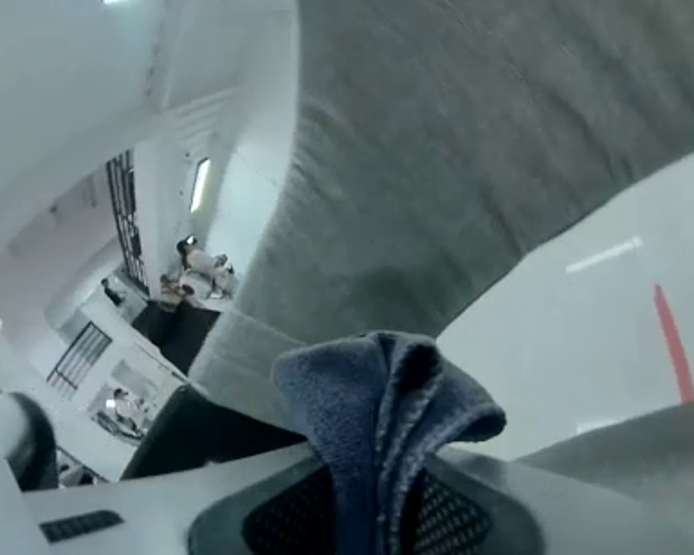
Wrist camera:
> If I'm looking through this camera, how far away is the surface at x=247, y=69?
3009 mm.
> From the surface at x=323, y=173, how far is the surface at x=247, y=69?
4090 mm.
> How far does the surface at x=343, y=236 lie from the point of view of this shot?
142 mm.
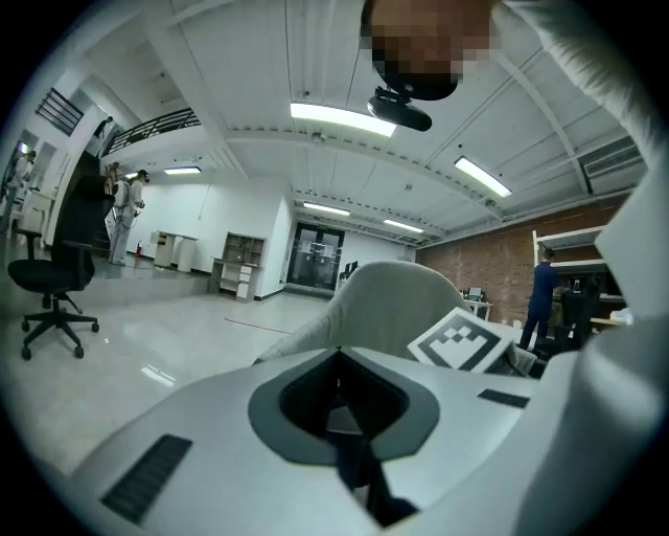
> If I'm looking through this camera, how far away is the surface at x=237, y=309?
2202 mm.
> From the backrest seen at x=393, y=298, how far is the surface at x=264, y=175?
4062 mm.
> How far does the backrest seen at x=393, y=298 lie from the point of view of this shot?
328 mm.
